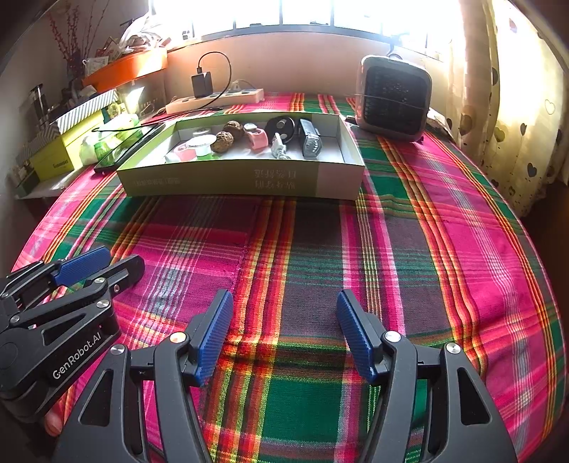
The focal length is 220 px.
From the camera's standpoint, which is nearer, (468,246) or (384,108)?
(468,246)

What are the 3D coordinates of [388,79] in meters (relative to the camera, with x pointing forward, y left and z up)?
(0.226, -0.151, 0.228)

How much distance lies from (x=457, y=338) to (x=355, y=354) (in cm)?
8.6

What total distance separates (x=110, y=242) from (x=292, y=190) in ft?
0.584

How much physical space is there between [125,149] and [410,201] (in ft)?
1.531

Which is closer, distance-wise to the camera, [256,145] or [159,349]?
[159,349]

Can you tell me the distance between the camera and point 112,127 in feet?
0.983

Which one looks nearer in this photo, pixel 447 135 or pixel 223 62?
pixel 447 135

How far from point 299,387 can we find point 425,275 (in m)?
0.113

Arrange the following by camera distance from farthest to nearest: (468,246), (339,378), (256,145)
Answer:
(256,145), (468,246), (339,378)

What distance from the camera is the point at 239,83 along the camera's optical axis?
456mm

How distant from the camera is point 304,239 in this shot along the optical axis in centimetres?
15.8

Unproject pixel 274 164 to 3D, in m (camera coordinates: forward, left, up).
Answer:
(0.163, 0.007, 0.058)

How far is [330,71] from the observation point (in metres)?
0.465

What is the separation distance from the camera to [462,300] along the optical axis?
11.5 cm

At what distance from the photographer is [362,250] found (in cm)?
15.0

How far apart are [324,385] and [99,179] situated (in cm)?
38.8

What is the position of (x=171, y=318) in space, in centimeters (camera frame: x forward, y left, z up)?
(11.7, 6.9, -4.9)

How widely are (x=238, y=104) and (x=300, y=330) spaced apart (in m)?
0.481

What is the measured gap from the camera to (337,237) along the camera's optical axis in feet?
0.521

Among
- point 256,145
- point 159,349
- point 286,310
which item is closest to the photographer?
point 159,349

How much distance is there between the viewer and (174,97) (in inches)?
21.85

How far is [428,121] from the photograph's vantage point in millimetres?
367
